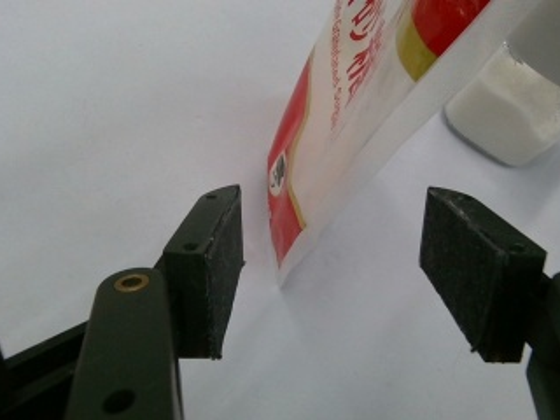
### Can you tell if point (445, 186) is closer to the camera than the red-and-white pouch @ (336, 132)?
No.

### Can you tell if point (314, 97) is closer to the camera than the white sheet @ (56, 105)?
Yes.

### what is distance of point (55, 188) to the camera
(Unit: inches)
7.6

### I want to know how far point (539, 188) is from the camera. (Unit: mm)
256

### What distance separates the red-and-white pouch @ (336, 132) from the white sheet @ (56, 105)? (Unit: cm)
17.3

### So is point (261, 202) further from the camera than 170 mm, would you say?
Yes.

